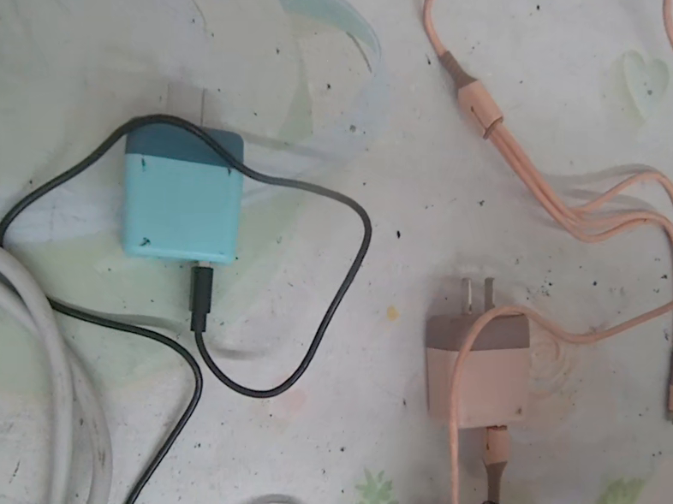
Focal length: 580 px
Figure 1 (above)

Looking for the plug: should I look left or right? right
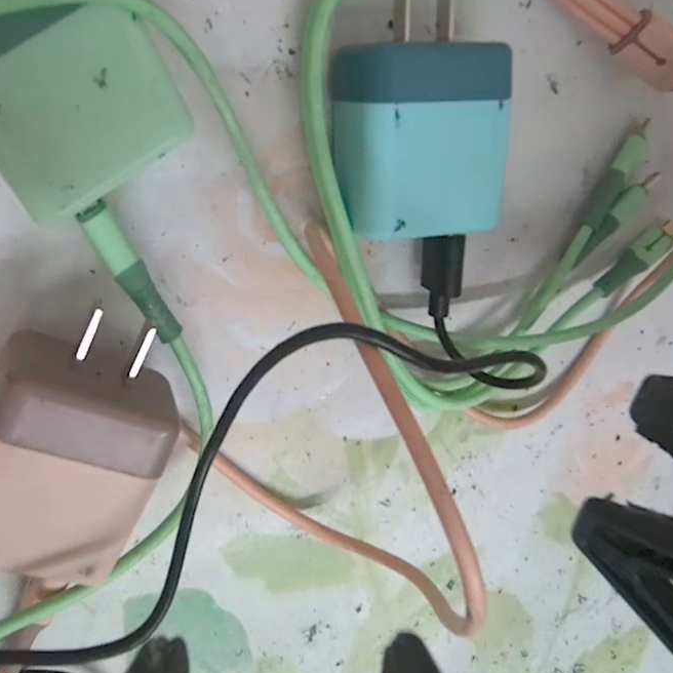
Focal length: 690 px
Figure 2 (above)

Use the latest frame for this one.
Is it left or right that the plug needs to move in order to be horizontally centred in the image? right
